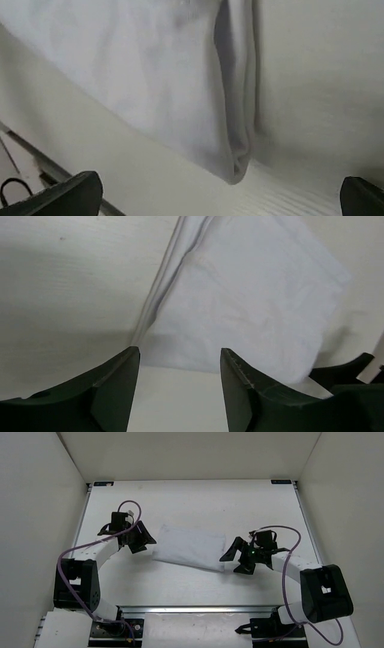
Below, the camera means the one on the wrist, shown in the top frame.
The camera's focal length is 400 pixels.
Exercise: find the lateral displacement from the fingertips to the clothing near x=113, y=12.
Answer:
5.4 cm left
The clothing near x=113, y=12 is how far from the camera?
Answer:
19.7 cm
